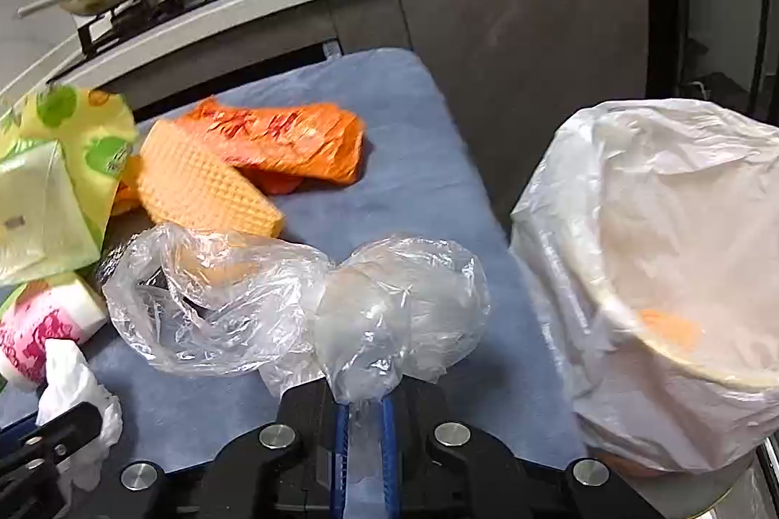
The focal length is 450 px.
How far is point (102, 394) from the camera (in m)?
0.183
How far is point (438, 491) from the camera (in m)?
0.069
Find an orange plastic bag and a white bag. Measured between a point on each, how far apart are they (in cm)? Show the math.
Orange plastic bag: pixel (282, 146), depth ~ 28.9 cm
White bag: pixel (698, 263), depth ~ 34.4 cm
Offset across the image ~ 38.9 cm
Depth offset = 34.4 - 28.9 = 5.5 cm
Distance = sqrt(offset across the image**2 + depth offset**2) = sqrt(38.9**2 + 5.5**2) = 39.3 cm
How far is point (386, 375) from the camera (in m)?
0.102
